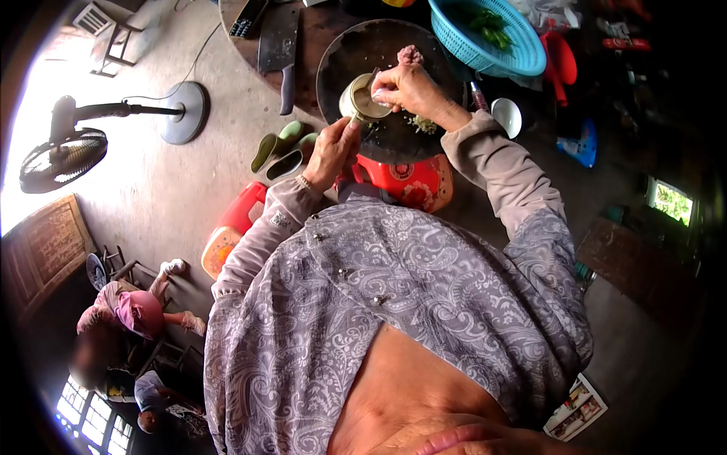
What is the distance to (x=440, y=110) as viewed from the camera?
275 mm

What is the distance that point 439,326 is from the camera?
0.571 feet

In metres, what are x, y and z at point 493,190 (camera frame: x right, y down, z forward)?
(0.203, -0.051, 0.313)

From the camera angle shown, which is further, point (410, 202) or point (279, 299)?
point (410, 202)

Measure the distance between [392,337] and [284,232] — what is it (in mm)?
227

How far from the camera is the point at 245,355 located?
16.4cm

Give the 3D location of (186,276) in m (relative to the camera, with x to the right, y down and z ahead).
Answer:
(-1.188, 0.359, 1.239)

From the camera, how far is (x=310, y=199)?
340mm

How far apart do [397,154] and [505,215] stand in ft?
1.014

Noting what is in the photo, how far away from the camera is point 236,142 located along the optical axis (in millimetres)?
1094

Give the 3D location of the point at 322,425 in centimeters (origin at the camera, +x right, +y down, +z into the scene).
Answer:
(-2.7, 14.6, 12.0)

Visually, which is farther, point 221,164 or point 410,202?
point 221,164

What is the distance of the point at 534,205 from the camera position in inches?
9.99

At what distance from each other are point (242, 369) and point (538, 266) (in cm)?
31.1

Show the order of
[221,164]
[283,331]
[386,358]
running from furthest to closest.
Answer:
[221,164], [283,331], [386,358]

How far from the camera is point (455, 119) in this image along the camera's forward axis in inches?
10.77

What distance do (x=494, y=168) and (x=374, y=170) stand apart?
0.632m

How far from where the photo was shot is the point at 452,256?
221 millimetres

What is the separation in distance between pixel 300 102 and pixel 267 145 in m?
0.474

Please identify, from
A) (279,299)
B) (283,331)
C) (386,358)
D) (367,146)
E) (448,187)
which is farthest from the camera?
(448,187)

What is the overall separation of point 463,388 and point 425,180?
80.8 centimetres

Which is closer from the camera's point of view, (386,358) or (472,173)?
(386,358)

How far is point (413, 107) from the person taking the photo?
292mm
